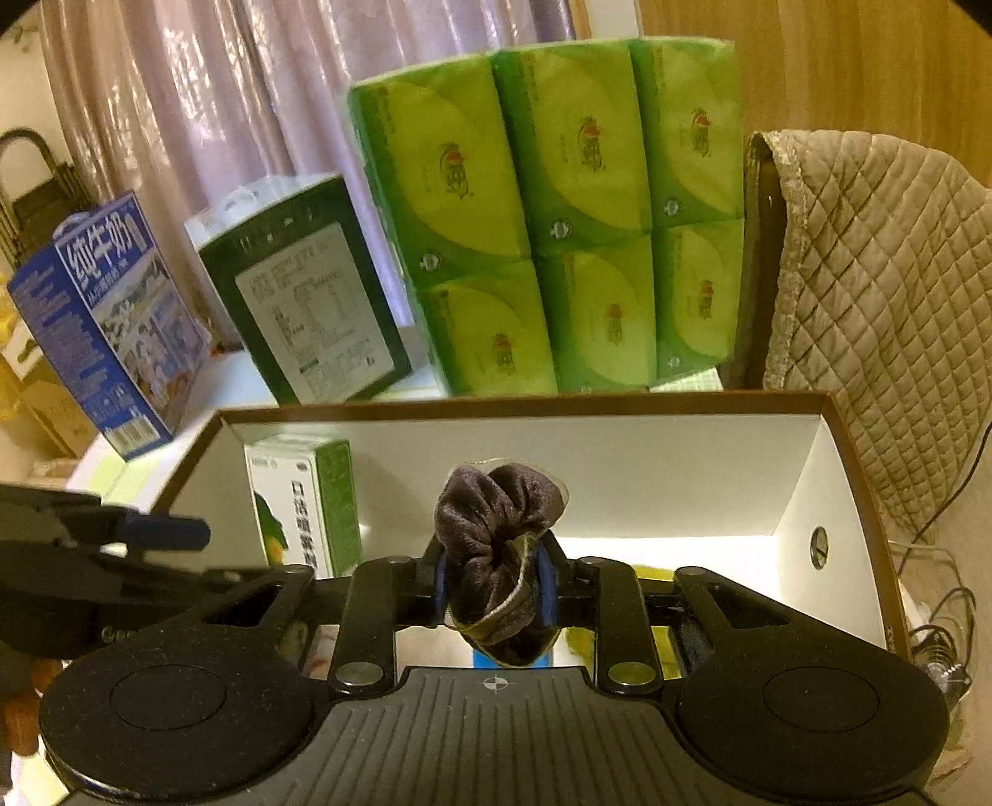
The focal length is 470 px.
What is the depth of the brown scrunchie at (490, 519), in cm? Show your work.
True span ~ 5.5 cm
Opposite edges: (492, 659), (501, 465)
Apparent span = sqrt((501 - 492)**2 + (659 - 465)**2) = 194 px
Depth = focal length * true span / apparent span = 470 * 5.5 / 194 = 13.3 cm
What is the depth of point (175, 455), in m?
0.435
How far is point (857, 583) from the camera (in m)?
0.130
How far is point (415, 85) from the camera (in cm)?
19.5
